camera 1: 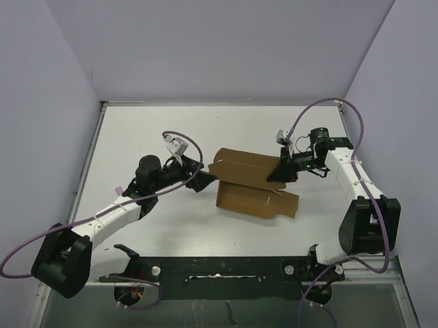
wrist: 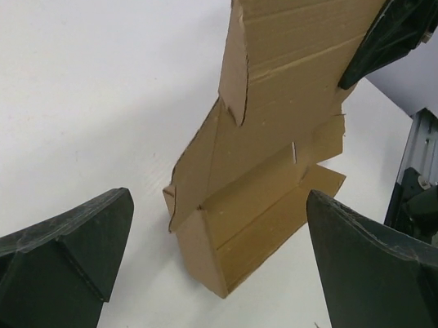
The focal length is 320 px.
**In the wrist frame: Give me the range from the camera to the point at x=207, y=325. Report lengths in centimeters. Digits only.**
30.3

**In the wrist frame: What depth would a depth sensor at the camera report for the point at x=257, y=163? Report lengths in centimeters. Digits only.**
25.0

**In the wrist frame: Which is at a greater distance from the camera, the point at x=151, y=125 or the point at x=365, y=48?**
point at x=151, y=125

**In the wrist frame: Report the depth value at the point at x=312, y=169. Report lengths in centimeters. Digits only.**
41.5

